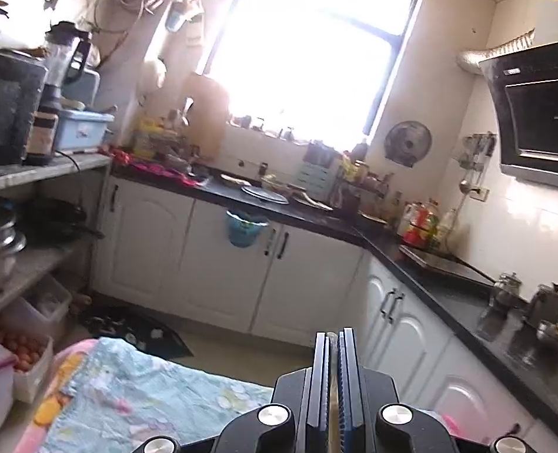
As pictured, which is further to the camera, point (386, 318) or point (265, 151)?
point (265, 151)

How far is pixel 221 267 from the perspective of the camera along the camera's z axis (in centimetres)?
166.1

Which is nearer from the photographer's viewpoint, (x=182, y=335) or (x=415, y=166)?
(x=182, y=335)

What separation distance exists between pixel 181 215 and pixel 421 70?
1703mm

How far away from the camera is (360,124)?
2185 mm

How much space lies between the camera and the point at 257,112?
6.980ft

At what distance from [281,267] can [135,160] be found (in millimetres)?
849

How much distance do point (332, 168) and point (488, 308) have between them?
1.294 metres

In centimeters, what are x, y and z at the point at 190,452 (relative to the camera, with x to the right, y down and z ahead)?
(-2.2, 5.0, 6.9)

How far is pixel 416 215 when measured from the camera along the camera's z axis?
186.2 cm

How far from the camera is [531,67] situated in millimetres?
1084

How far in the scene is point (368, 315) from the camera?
1467 mm

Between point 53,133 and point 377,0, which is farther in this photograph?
point 377,0

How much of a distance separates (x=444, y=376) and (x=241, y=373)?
0.963m

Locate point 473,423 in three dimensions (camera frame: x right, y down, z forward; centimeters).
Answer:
(45.8, 47.2, 68.3)

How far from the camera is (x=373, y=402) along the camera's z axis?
0.269 ft

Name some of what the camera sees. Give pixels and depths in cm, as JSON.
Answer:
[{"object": "black countertop", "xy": [535, 356], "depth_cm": 72.4}, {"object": "light blue patterned cloth", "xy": [141, 415], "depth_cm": 48.0}]

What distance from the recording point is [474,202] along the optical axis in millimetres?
1789
